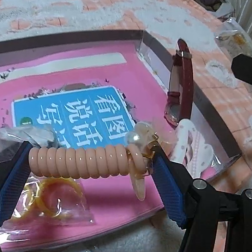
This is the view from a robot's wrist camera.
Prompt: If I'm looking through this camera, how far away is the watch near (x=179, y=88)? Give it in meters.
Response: 0.22 meters

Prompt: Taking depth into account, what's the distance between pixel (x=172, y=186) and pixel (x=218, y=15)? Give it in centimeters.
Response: 151 centimeters

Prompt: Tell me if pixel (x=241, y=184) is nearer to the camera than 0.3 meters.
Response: yes

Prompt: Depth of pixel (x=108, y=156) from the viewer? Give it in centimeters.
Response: 10 centimeters

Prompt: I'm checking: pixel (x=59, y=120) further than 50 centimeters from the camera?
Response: no

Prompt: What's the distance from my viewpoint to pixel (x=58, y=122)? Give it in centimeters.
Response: 18 centimeters

